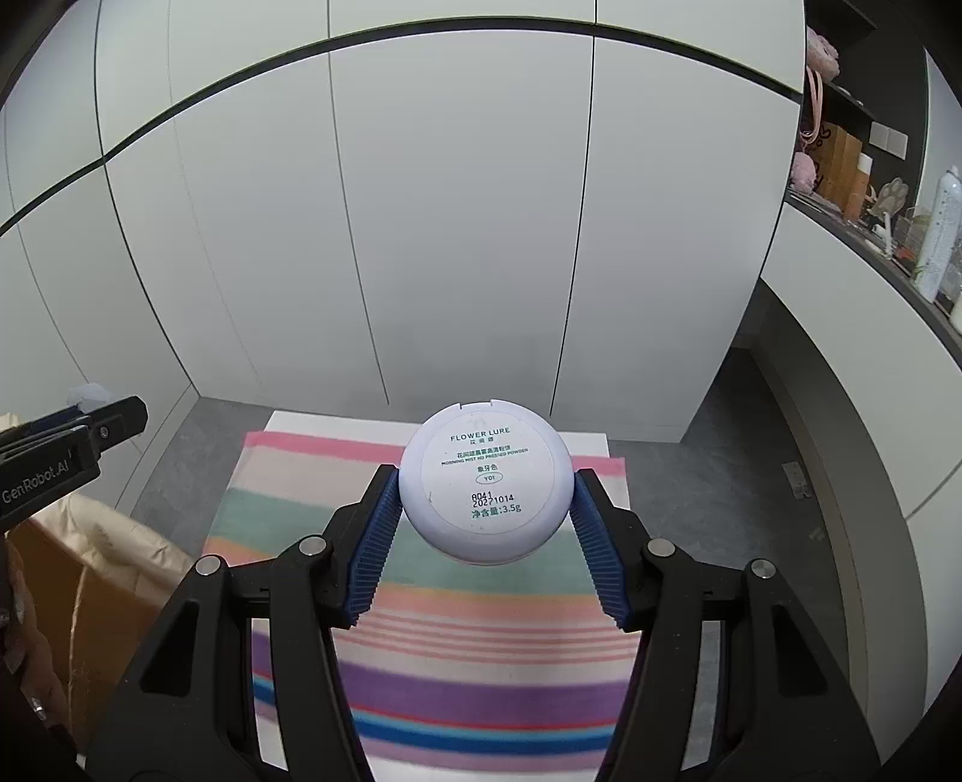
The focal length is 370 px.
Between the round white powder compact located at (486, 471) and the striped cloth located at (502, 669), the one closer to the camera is the round white powder compact.
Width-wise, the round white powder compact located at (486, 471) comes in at 5.6 centimeters.
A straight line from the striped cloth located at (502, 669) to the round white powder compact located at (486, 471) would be 33.0 centimeters long.
